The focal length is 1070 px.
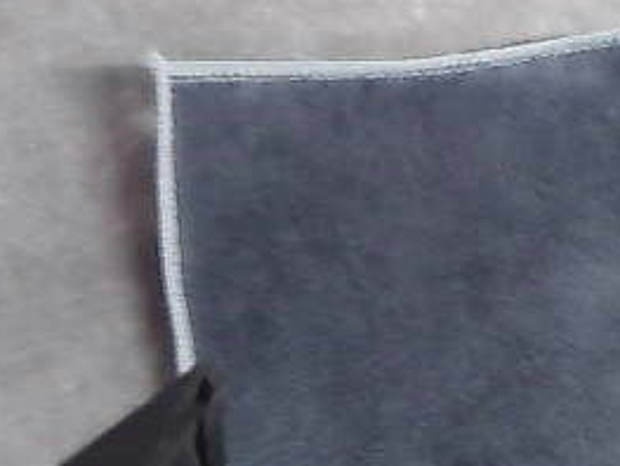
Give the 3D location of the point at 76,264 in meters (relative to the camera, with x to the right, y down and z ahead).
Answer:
(-0.065, 0.008, 0.312)

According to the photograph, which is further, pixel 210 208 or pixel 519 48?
pixel 519 48

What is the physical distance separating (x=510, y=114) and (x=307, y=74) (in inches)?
3.52

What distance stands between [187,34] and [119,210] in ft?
0.230

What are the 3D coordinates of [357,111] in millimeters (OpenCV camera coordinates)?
(16, -42, 372)

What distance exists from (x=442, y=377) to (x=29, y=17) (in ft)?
0.559

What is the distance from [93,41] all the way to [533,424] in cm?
18.7

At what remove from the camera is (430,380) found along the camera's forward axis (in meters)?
0.342

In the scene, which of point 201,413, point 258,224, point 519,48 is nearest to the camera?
point 201,413

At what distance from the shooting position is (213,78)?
0.351 metres

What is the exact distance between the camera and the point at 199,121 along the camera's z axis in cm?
34.4

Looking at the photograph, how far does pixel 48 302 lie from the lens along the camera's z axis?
12.00 inches

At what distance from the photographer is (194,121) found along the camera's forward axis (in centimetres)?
34.4

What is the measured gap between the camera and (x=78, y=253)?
314 mm

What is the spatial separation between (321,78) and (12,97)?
0.331 feet

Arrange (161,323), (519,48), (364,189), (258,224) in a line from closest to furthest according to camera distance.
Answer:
(161,323), (258,224), (364,189), (519,48)

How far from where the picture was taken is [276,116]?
1.168 feet

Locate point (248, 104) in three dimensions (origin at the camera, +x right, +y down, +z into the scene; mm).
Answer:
(-20, -42, 353)

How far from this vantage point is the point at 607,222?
1.322 feet

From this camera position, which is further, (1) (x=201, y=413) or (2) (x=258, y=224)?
(2) (x=258, y=224)

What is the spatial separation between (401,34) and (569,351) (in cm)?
13.2

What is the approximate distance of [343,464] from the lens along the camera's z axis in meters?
0.318

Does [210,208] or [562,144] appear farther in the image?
[562,144]
